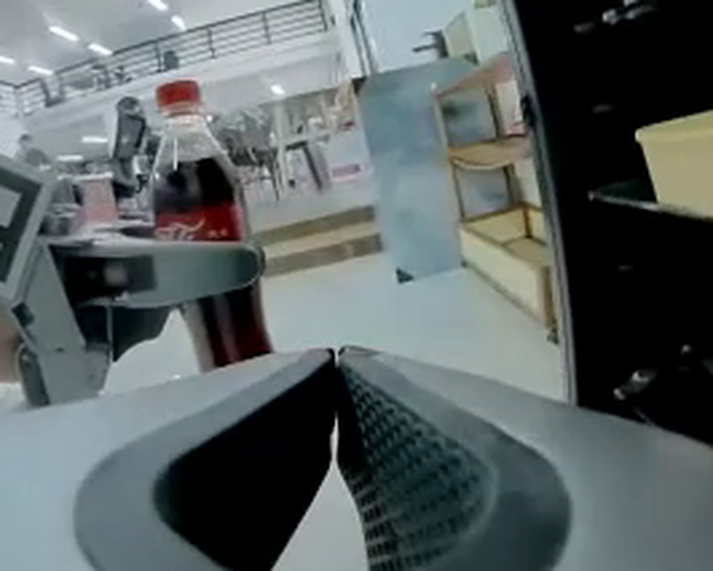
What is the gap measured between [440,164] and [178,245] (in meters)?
1.382

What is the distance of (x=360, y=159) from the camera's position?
2.338 meters

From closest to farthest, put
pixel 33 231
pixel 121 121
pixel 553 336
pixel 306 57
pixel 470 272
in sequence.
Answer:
pixel 33 231 → pixel 553 336 → pixel 470 272 → pixel 121 121 → pixel 306 57

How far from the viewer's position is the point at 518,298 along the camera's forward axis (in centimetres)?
110.5

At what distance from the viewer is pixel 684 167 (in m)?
0.187

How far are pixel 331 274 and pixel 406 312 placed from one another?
2.178 ft

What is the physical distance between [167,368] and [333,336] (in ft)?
1.838

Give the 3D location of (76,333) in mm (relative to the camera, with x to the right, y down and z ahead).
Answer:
(-147, 34, 199)

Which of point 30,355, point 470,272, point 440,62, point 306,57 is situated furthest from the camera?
point 306,57

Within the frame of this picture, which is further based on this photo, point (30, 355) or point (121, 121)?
point (121, 121)

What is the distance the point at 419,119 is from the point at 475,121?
8.70 inches

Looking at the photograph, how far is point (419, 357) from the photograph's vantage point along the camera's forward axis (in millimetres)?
1073

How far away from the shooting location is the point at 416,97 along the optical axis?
54.03 inches

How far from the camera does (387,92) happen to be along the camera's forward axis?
1.363m

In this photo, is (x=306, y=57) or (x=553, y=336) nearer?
(x=553, y=336)

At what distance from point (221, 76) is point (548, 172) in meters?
5.909

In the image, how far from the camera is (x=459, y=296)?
4.461 feet

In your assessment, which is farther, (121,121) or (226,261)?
(121,121)

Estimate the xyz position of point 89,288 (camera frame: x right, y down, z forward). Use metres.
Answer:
(-0.146, 0.010, 0.205)

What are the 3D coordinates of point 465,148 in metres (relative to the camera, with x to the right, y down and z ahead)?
(0.400, -0.476, 1.380)

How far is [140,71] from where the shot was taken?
4918 mm

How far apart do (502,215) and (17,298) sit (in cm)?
155.4

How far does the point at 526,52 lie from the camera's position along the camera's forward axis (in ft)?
0.887
